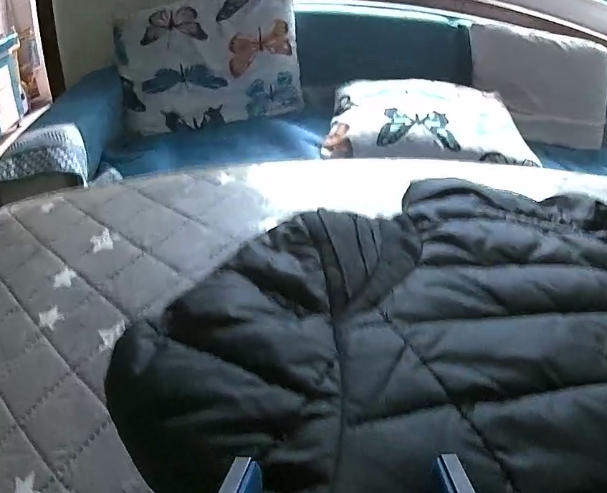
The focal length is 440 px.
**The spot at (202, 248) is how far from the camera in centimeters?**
38 cm

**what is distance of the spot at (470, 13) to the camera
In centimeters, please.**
168 cm

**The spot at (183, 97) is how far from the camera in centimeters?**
142 cm

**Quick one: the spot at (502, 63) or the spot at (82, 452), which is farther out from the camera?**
The spot at (502, 63)

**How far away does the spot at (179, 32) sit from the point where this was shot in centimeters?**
137 cm

